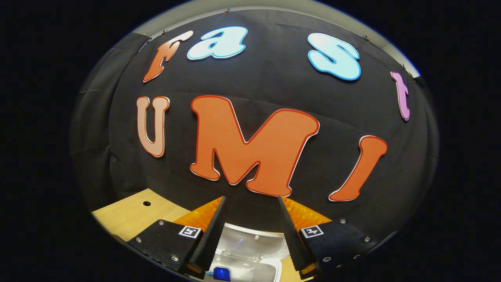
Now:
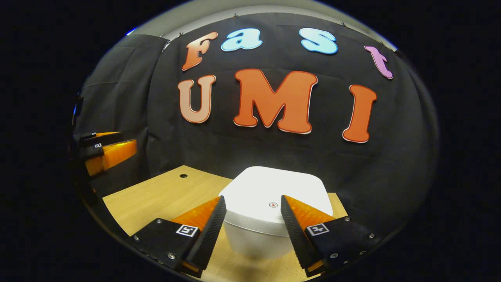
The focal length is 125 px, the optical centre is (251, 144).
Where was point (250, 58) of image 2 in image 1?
[220, 76]
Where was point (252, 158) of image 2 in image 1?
hidden
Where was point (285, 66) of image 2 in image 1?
[272, 97]
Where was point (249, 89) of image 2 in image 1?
[209, 130]
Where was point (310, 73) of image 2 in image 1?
[310, 115]
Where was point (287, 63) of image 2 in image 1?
[276, 90]
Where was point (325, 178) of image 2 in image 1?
hidden
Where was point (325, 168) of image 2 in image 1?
hidden
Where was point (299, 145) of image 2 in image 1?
[270, 205]
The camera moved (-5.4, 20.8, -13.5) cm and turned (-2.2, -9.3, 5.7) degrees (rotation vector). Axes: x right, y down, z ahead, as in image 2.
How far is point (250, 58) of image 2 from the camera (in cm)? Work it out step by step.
Same point in image 1: (220, 76)
Lens distortion: too large to triangulate
Estimated depth ~ 41.9 cm
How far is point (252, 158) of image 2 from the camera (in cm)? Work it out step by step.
Same point in image 1: hidden, so can't triangulate
Estimated depth ~ 60.9 cm
